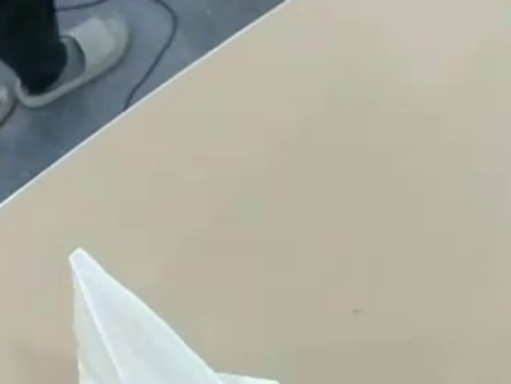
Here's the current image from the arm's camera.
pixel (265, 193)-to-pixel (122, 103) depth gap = 0.962 m.
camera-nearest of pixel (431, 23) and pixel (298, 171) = Pixel (298, 171).
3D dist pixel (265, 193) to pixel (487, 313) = 0.184 m.
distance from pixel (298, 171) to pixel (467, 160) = 0.142 m.
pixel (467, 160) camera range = 0.506 m.
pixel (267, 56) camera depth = 0.497 m.
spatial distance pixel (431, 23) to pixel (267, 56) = 0.156 m.
